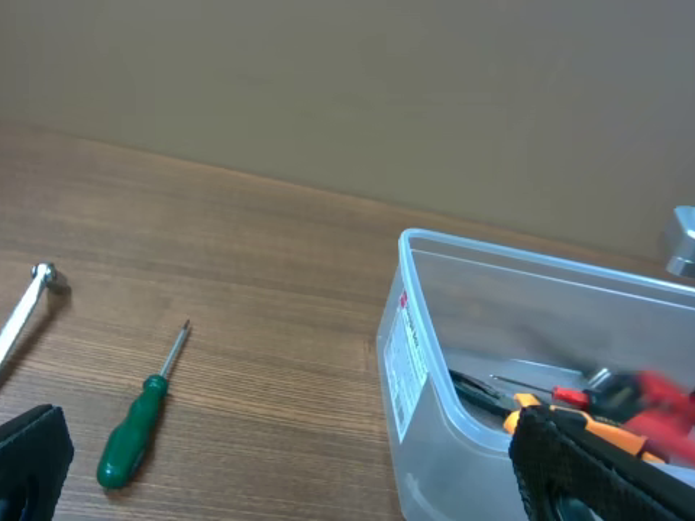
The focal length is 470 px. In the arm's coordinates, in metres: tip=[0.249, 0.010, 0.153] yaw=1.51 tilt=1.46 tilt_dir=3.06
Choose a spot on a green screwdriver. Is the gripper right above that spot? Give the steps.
Green screwdriver: pixel (131, 436)
Going straight down, the gripper lands: below the image
Offset right in the image ~ -0.057 m
Offset up in the image ~ 0.099 m
Image right, in the arm's axes = (cos(yaw), sin(yaw)) = (cos(1.51), sin(1.51)) = (0.061, 0.998)
Image up, in the arm's axes = (-sin(yaw), cos(yaw)) = (-0.998, 0.061)
Move = offset right * image right + offset up * image up = -0.057 * (0.061, 0.998) + 0.099 * (-0.998, 0.061) = (-0.102, -0.051) m
Target = tip + move = (0.249, 0.010) + (-0.102, -0.051) = (0.147, -0.041) m
Distance to move = sqrt((-0.102)**2 + (-0.051)**2) = 0.114 m
Lined up (within 0.02 m)? 0.114 >= 0.02, so no
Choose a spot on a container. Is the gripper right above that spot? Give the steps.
Container: pixel (498, 310)
Going straight down, the gripper lands: below the image
Offset right in the image ~ 0.188 m
Offset up in the image ~ 0.229 m
Image right, in the arm's axes = (cos(yaw), sin(yaw)) = (cos(1.51), sin(1.51)) = (0.061, 0.998)
Image up, in the arm's axes = (-sin(yaw), cos(yaw)) = (-0.998, 0.061)
Move = offset right * image right + offset up * image up = 0.188 * (0.061, 0.998) + 0.229 * (-0.998, 0.061) = (-0.217, 0.202) m
Target = tip + move = (0.249, 0.010) + (-0.217, 0.202) = (0.032, 0.212) m
Distance to move = sqrt((-0.217)**2 + 0.202**2) = 0.296 m
Lined up (within 0.02 m)? 0.296 >= 0.02, so no
